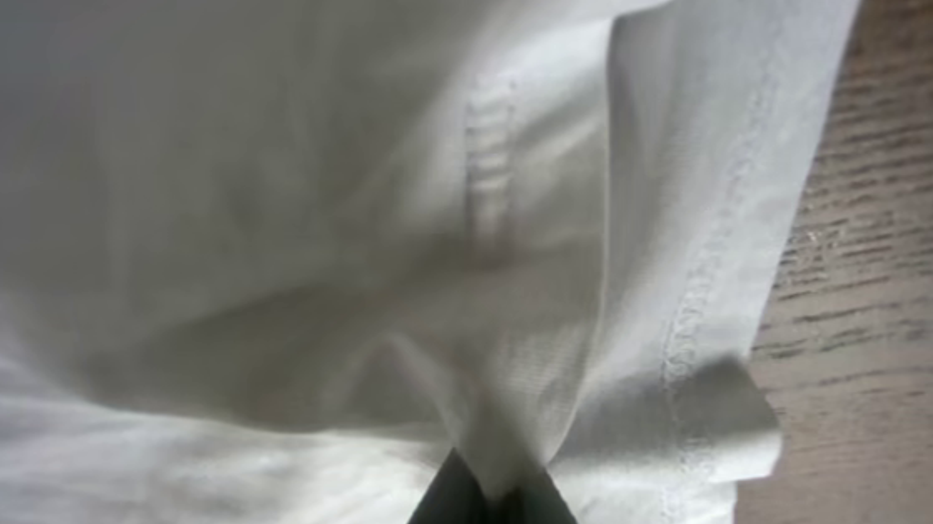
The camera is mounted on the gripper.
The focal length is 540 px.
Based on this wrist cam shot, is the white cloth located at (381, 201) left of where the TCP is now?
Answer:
yes
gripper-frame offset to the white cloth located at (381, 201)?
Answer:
19 mm left, 43 mm up and 16 mm forward
